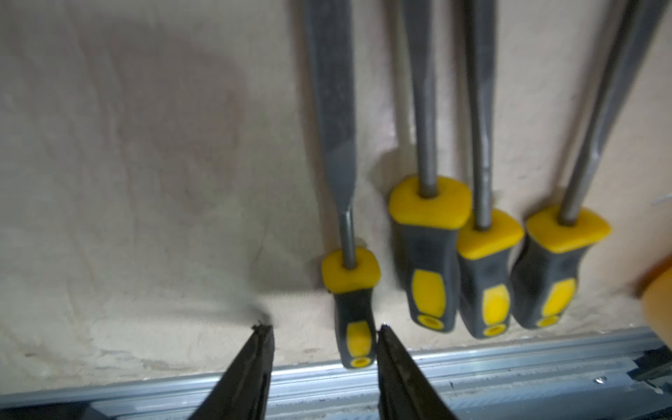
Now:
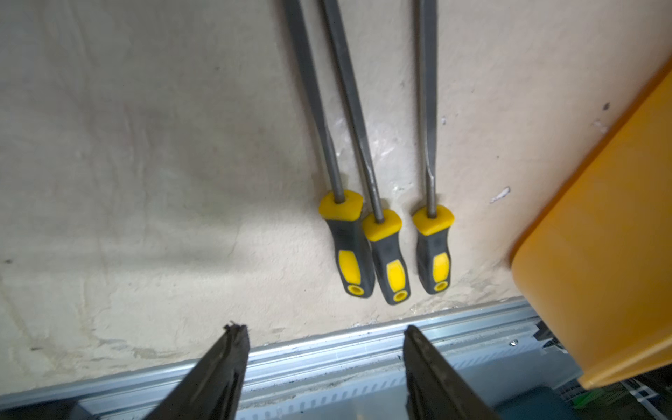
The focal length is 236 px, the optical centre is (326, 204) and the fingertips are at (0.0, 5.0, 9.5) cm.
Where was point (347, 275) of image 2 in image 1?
[421, 303]
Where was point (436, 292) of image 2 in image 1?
[537, 327]
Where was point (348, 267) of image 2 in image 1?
[427, 293]
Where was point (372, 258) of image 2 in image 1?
[460, 281]
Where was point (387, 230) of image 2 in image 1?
[496, 243]
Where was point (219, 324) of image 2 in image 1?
[240, 342]
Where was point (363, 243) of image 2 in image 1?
[453, 261]
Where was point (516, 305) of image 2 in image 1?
[619, 338]
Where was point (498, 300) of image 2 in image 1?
[597, 331]
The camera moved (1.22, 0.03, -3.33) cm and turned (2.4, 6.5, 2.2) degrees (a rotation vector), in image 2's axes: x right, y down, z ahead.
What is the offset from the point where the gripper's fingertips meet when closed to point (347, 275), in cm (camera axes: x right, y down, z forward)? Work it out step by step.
Match in image 1: (421, 303)
Lens distortion: small
Corrected for the turn = (421, 303) rotated by (-2.4, -6.5, -2.2) degrees = (396, 308)
Shift in x = 396 - 347 = 49 px
Pixels from centre = 396 - 326 = 70 px
Depth = (focal length × move right - pixels from centre × move ahead) / shift = (236 × 1.22 - 70 × (-3.33)) / 49 = (287.92 - (-233.1)) / 49 = 521.02 / 49 = 10.6 cm
Right of the camera ≈ 0.9 cm
Down from the camera ≈ 3.0 cm
From the fingertips = (right, down, depth) - fingertips = (0.9, 3.0, 10.6) - (0.0, 5.0, 9.5) = (0.9, -2.0, 1.1) cm
Between the fingers? no
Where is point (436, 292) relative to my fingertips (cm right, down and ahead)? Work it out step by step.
Match in image 1: (537, 327)
Lens distortion: small
Corrected for the turn = (537, 327) rotated by (-2.4, -6.5, -2.2) degrees = (501, 321)
Shift in x = 501 - 436 = 65 px
Pixels from centre = 501 - 326 = 175 px
Depth = (focal length × move right - pixels from centre × move ahead) / shift = (236 × 1.22 - 175 × (-3.33)) / 65 = (287.92 - (-582.75)) / 65 = 870.67 / 65 = 13.4 cm
Right of the camera ≈ 6.3 cm
Down from the camera ≈ 4.7 cm
From the fingertips = (right, down, depth) - fingertips = (6.3, 4.7, 13.4) - (0.0, 5.0, 9.5) = (6.3, -0.3, 3.9) cm
Between the fingers? no
